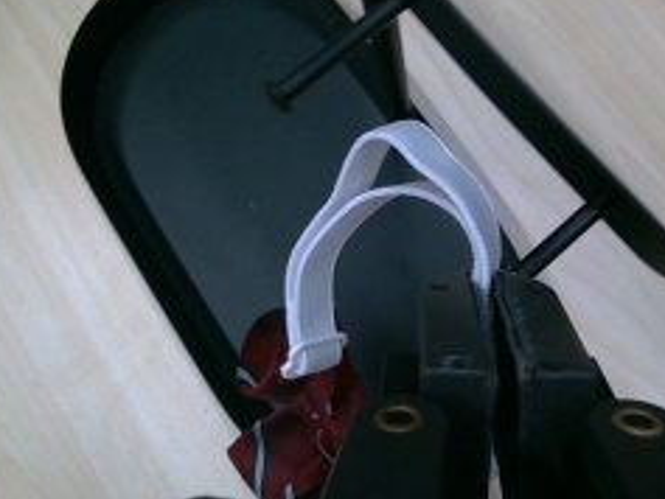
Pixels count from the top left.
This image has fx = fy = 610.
Depth check: is the peg at (562, 236) in front of the spot at pixel (119, 298) from the camera's point of view?
Answer:
Yes
how far is the spot at pixel (610, 494) from the spot at pixel (119, 298) in real life
Answer:
Around 0.311 m.
How far away from the viewer does the spot at pixel (610, 494) sit?
Answer:
That's 0.057 m.
Determine whether the spot at pixel (374, 253) is positioned at a distance of less than 0.15 m from the camera.
Answer:
No
Camera distance of the spot at pixel (51, 326)?
Answer:
Somewhere near 0.339 m.
How far are the peg at (562, 236) and the spot at pixel (68, 110) from each other?
Answer:
I'd say 0.300 m.
